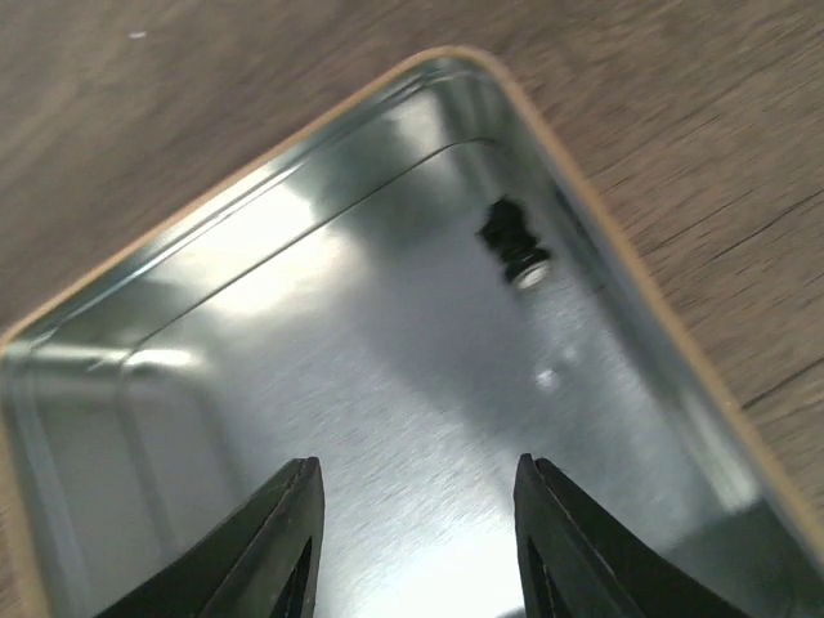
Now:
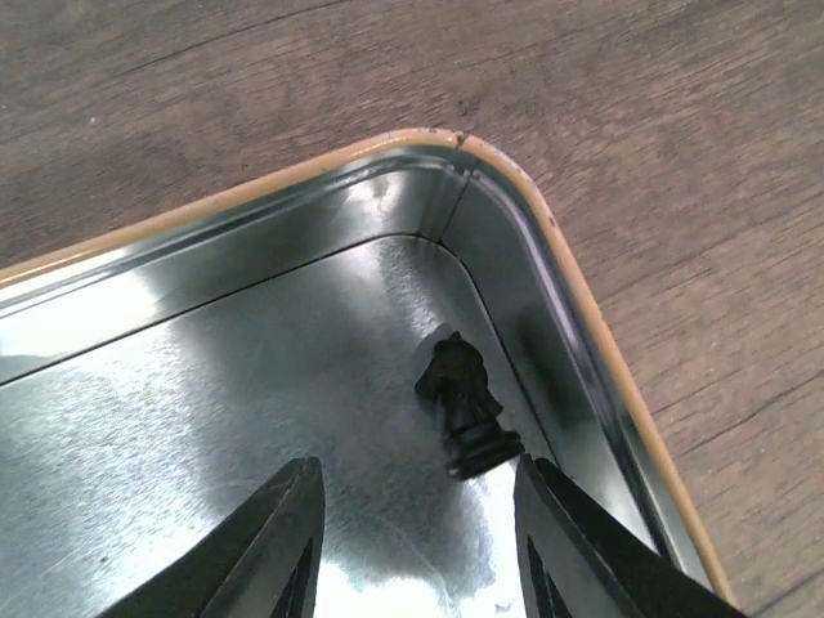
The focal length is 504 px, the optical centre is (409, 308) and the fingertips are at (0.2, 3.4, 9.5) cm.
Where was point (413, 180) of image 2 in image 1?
[443, 93]
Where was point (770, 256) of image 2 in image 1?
[778, 92]
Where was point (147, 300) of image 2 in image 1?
[305, 209]
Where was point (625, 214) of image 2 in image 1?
[636, 90]
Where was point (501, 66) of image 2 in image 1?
[523, 10]
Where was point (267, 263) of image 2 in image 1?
[375, 174]
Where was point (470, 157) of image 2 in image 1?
[464, 65]
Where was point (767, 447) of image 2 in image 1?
[789, 247]
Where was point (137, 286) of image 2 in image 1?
[292, 197]
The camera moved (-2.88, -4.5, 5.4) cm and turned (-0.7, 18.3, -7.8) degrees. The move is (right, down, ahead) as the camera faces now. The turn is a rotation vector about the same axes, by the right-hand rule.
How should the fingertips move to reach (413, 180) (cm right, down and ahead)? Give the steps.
In image 1: (443, 93)
Lens distortion: small
Corrected for the turn = (443, 93) rotated by (0.7, -18.3, 7.8) degrees = (310, 77)
Parallax in x = 310 − 413 = -103 px
Pixels from centre = 310 − 409 = -99 px
Depth = (focal length × move right − pixels from centre × move ahead) ÷ parallax = (504 × (-2.88) − (-99) × 5.4) ÷ (-103) = (-1451.52 − (-534.6)) ÷ (-103) = -916.92 ÷ (-103) = 8.9 cm
Right of the camera = (x − centre x) × depth ÷ focal length = (413 − 409) × 8.9 ÷ 504 = 0.1 cm
Down from the camera = (y − centre y) × depth ÷ focal length = (180 − 308) × 8.9 ÷ 504 = -2.3 cm
From the fingertips = (right, down, depth) − fingertips = (0.1, -2.3, 8.9) − (0.2, 3.4, 9.5) = (-0.1, -5.7, -0.6) cm
Between the fingers? no
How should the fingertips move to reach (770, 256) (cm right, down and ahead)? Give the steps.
In image 1: (778, 92)
Lens distortion: small
Corrected for the turn = (778, 92) rotated by (0.7, -18.3, 7.8) degrees = (594, 154)
Parallax in x = 594 − 770 = -176 px
Pixels from centre = 594 − 409 = 185 px
Depth = (focal length × move right − pixels from centre × move ahead) ÷ parallax = (504 × (-2.88) − 185 × 5.4) ÷ (-176) = (-1451.52 − 999) ÷ (-176) = -2450.52 ÷ (-176) = 13.9 cm
Right of the camera ≈ 10.1 cm
Down from the camera ≈ -1.5 cm
From the fingertips = (right, down, depth) − fingertips = (10.1, -1.5, 13.9) − (0.2, 3.4, 9.5) = (9.9, -4.9, 4.4) cm
Between the fingers? no
